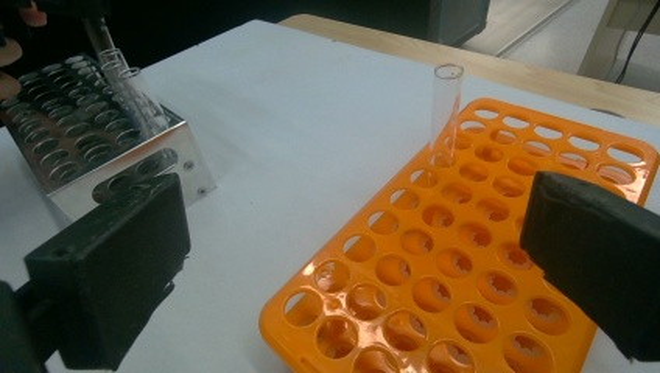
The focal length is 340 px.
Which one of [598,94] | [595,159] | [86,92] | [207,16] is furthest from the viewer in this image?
[207,16]

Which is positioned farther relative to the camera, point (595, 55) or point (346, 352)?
point (595, 55)

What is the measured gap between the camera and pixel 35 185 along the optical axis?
1.126ft

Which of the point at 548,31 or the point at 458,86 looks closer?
the point at 458,86

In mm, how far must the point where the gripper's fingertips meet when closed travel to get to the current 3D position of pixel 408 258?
80

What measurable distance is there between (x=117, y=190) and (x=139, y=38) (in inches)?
23.77

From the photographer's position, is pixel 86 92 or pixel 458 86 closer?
pixel 458 86

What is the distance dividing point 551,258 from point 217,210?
259 mm

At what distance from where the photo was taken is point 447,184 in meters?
0.213

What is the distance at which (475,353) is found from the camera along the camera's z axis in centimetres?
14.3

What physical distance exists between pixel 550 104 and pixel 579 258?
1.094ft

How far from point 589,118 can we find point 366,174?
0.718 ft

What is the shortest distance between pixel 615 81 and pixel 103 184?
5.389 feet

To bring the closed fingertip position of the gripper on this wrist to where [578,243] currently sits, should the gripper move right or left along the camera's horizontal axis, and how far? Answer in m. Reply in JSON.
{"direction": "right", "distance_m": 0.042}

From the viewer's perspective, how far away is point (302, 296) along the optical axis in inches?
7.03

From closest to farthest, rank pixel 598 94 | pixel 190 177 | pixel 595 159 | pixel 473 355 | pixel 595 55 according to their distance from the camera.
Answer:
pixel 473 355
pixel 595 159
pixel 190 177
pixel 598 94
pixel 595 55

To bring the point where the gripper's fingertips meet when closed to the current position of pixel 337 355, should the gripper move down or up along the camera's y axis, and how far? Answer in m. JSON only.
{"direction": "down", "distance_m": 0.070}

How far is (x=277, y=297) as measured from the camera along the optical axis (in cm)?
17.2

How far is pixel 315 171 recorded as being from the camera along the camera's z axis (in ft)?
1.015

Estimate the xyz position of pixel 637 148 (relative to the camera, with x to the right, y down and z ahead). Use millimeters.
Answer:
(197, -24, 215)

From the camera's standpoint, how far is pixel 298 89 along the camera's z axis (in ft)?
1.371

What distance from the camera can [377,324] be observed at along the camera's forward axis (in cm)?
15.7

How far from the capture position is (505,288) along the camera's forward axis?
167 mm

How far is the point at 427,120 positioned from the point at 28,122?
1.175 ft

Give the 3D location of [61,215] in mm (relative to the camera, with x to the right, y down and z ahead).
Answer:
(-246, 27, 308)

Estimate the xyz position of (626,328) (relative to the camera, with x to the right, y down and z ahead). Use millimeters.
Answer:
(53, 26, 61)

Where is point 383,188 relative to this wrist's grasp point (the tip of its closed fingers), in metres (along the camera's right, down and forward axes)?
(0.026, -0.005, 0.104)
